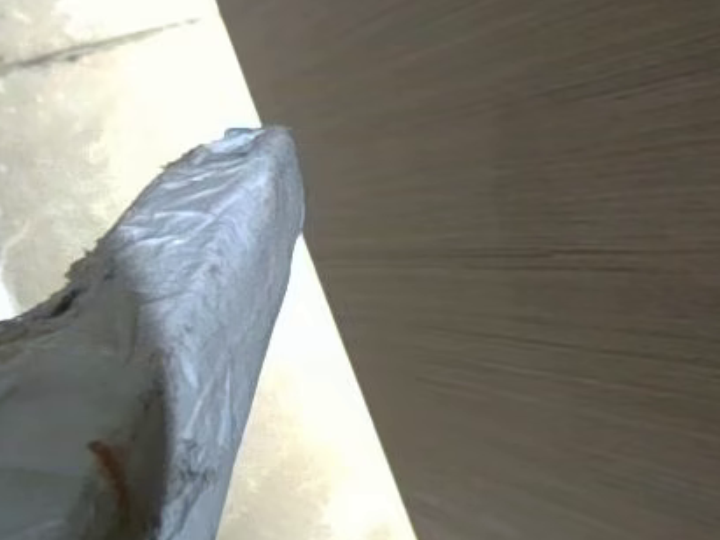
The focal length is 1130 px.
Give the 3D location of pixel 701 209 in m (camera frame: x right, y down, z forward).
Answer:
(0.048, -0.009, 0.155)

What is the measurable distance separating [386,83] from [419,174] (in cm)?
2.0

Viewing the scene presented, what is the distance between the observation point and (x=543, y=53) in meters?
0.178

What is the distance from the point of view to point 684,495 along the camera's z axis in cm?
19.3

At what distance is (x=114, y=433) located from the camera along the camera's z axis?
8.7cm

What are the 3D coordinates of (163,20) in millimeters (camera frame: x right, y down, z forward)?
(-82, -109, 520)

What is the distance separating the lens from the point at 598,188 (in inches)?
7.02

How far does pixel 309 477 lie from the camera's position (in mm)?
538

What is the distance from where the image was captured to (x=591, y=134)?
0.174m

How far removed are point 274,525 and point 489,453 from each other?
28.2 cm

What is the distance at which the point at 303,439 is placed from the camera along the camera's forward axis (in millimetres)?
537

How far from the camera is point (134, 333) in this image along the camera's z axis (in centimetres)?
9.5

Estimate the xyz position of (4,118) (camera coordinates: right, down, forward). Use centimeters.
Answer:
(-13.9, -6.2, 50.0)

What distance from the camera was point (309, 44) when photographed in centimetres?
26.7

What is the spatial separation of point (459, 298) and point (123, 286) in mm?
153
